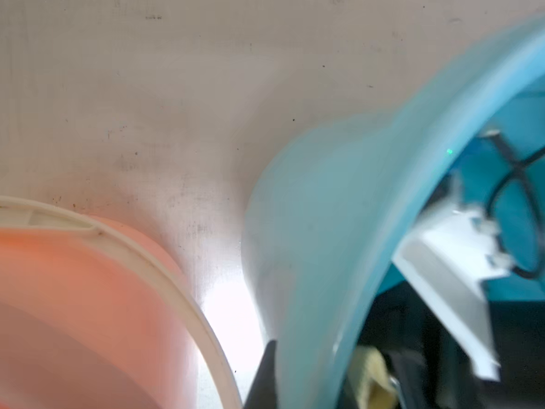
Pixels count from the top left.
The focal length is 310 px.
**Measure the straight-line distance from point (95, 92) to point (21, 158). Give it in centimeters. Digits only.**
6.6

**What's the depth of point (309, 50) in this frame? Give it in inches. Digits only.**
9.7

